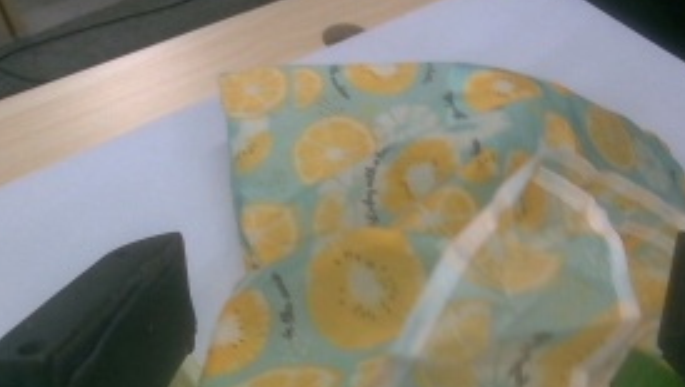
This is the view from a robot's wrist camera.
**For this image, determine the depth of the surface at (673, 86). Measure in cm.**
About 50.1 cm from the camera.

**Report the point-to-point distance between the surface at (23, 138) and the surface at (673, 86). Measure in cm.**
55.7 cm

**What's the camera depth reading for the surface at (23, 138) (cm)?**
Depth: 40.4 cm.

